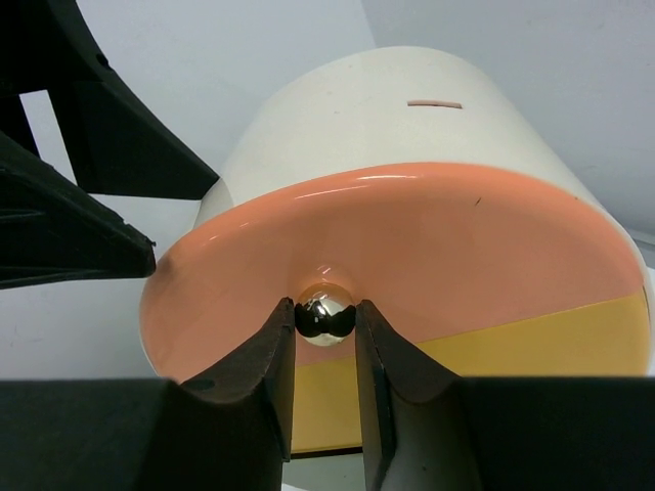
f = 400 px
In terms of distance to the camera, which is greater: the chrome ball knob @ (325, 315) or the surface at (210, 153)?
The surface at (210, 153).
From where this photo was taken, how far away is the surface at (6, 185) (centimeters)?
11.7 cm.
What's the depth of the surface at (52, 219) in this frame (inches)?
4.9 in.
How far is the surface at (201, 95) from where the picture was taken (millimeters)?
482 mm.
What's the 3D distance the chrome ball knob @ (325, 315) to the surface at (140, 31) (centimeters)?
44.1 cm.
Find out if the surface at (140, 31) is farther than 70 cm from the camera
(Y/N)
N.
